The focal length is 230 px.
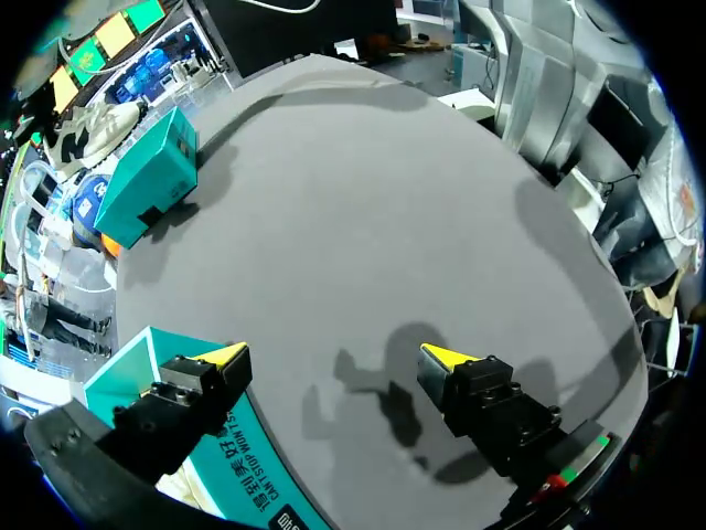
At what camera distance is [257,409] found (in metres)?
0.252

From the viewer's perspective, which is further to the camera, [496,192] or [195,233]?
[195,233]

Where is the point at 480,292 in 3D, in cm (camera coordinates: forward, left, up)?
(25.9, -17.3, -3.7)

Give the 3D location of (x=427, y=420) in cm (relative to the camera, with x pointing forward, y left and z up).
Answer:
(21.2, -9.7, -18.2)

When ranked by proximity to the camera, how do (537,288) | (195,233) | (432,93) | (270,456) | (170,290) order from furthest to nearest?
1. (432,93)
2. (195,233)
3. (170,290)
4. (537,288)
5. (270,456)

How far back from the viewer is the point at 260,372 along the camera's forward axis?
27.2 cm

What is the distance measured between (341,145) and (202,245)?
1.068ft

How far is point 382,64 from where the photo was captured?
209.2cm

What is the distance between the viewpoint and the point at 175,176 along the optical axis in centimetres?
40.9

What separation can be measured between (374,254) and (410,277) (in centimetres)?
5.7

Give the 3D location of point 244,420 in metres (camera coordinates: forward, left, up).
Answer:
(0.218, 0.121, -0.191)

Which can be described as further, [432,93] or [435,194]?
[432,93]

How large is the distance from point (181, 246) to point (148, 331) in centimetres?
28.4

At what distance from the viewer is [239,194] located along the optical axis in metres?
0.410

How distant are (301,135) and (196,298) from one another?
39.0 centimetres

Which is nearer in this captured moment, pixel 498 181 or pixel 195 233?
pixel 498 181

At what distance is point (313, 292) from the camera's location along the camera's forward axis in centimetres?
30.4

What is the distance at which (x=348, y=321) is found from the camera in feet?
0.918

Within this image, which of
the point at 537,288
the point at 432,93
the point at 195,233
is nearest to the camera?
the point at 537,288

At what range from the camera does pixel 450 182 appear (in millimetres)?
331

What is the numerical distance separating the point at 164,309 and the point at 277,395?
28.3 cm

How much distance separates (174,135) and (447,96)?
1.056m

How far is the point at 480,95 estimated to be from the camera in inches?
29.97
